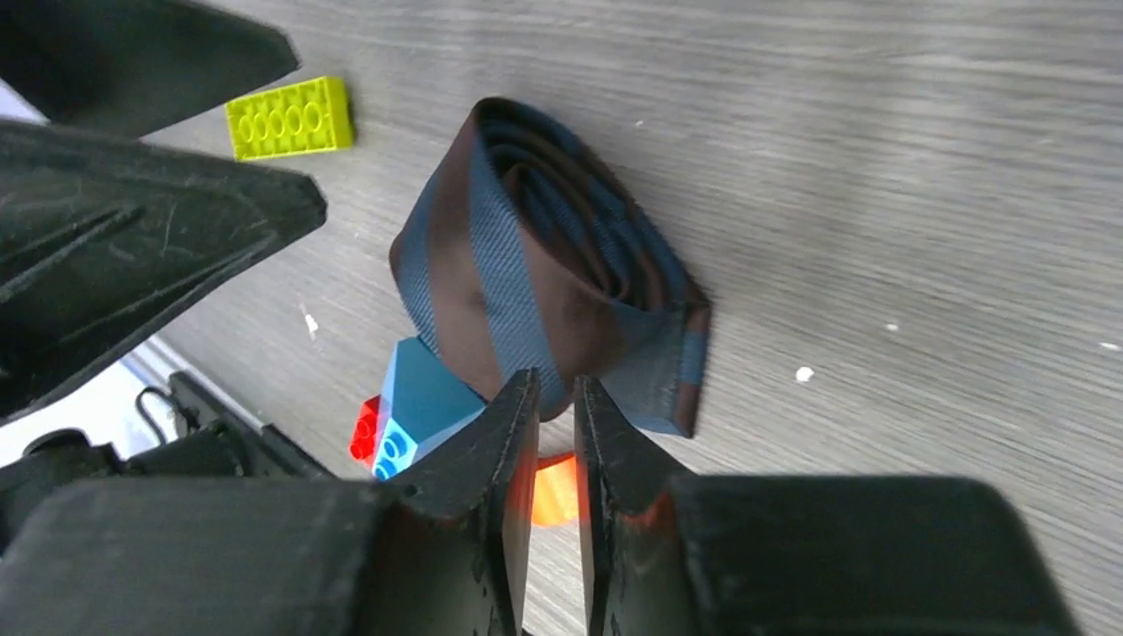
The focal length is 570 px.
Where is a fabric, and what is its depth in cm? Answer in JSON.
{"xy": [547, 285], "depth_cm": 15.4}
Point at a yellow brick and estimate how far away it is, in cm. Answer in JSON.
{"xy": [286, 122], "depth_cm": 28.0}
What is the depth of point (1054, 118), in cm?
13.0
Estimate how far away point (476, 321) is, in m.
0.17
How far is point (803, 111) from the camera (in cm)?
16.0
